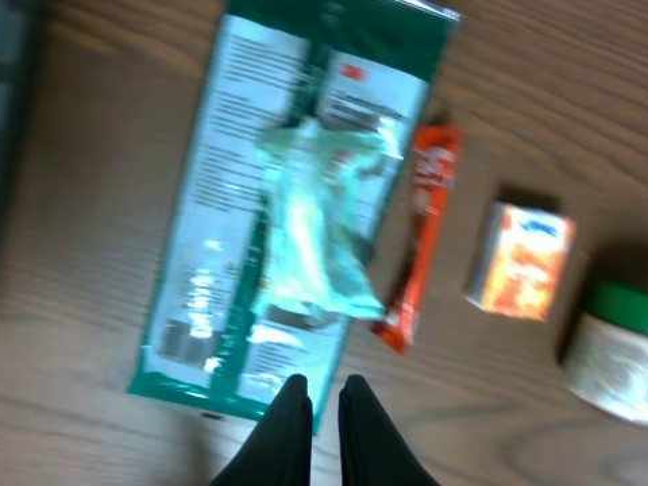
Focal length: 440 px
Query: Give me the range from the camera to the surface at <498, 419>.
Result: 352 millimetres
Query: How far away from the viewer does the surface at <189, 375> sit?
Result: 302 millimetres
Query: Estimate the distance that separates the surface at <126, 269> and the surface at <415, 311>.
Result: 198 millimetres
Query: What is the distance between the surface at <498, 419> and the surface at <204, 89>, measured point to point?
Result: 330 millimetres
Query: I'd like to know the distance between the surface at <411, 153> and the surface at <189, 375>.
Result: 216 millimetres
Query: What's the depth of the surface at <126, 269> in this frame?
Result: 295 millimetres
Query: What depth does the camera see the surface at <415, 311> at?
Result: 298 millimetres
